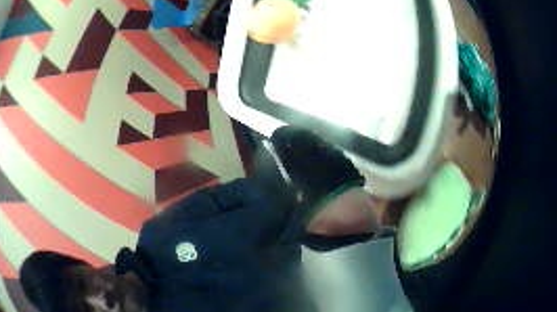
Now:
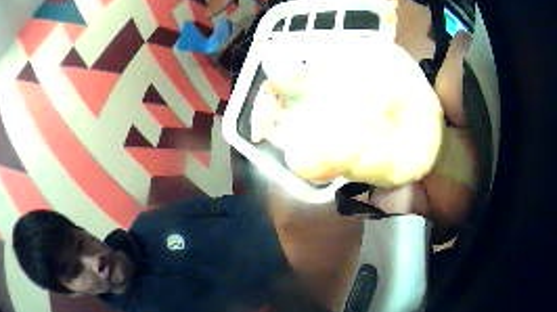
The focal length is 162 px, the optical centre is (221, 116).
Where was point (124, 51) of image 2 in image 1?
[97, 45]
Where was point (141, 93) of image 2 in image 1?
[124, 84]
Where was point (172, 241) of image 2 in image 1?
[183, 252]
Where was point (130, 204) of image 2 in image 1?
[139, 205]
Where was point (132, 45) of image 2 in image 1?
[104, 36]
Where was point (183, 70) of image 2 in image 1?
[163, 49]
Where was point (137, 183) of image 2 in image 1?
[140, 181]
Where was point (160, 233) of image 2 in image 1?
[167, 245]
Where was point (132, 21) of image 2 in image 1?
[99, 12]
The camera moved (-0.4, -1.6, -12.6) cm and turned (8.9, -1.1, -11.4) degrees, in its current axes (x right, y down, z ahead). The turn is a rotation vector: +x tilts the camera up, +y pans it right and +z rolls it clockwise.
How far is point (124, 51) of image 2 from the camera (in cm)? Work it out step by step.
Same point in image 1: (97, 45)
Lens distortion: too large to triangulate
Depth ≈ 151.8 cm
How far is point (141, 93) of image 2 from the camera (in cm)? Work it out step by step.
Same point in image 1: (124, 84)
Lens distortion: too large to triangulate
Depth ≈ 150.2 cm
